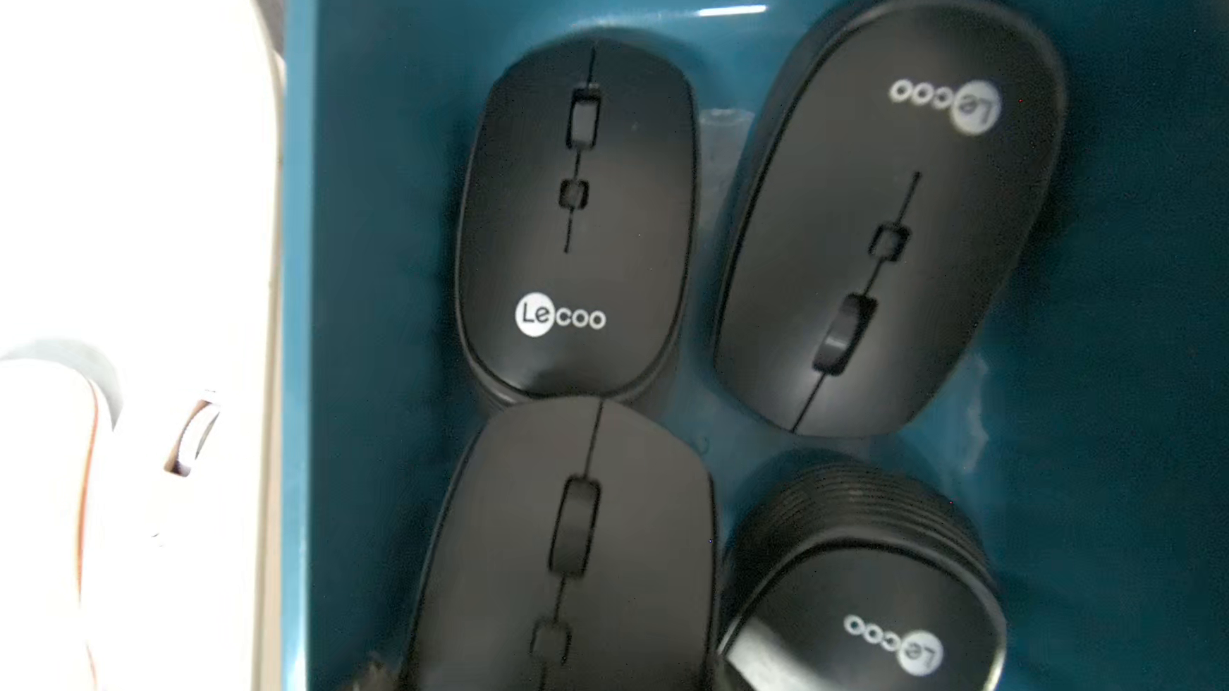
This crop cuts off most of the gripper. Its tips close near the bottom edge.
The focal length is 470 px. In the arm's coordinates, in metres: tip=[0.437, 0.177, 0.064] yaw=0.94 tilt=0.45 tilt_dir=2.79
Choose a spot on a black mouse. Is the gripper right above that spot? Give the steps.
Black mouse: pixel (551, 687)
Spot straight below the gripper: (555, 678)
Offset right in the picture ≈ 0.001 m
Offset up in the picture ≈ 0.006 m
Picture right, in the arm's axes = (cos(yaw), sin(yaw)) = (cos(0.94), sin(0.94)) = (0.590, 0.808)
Picture up, in the arm's axes = (-sin(yaw), cos(yaw)) = (-0.808, 0.590)
Move = offset right * picture right + offset up * picture up = 0.001 * (0.590, 0.808) + 0.006 * (-0.808, 0.590) = (-0.004, 0.004) m
New position = tip + move = (0.437, 0.177) + (-0.004, 0.004) = (0.433, 0.181) m
Length of the move = sqrt((-0.004)^2 + 0.004^2) = 0.006 m
Lined up (within 0.02 m)? 0.006 < 0.02, so yes
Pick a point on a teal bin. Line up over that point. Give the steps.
Teal bin: pixel (1082, 435)
Spot straight below the gripper: (555, 678)
Offset right in the picture ≈ 0.109 m
Offset up in the picture ≈ 0.045 m
Picture right, in the arm's axes = (cos(yaw), sin(yaw)) = (cos(0.94), sin(0.94)) = (0.590, 0.808)
Picture up, in the arm's axes = (-sin(yaw), cos(yaw)) = (-0.808, 0.590)
Move = offset right * picture right + offset up * picture up = 0.109 * (0.590, 0.808) + 0.045 * (-0.808, 0.590) = (0.028, 0.115) m
New position = tip + move = (0.437, 0.177) + (0.028, 0.115) = (0.465, 0.292) m
Length of the move = sqrt(0.028^2 + 0.115^2) = 0.118 m
Lined up already (within 0.02 m)? 0.118 >= 0.02, so no
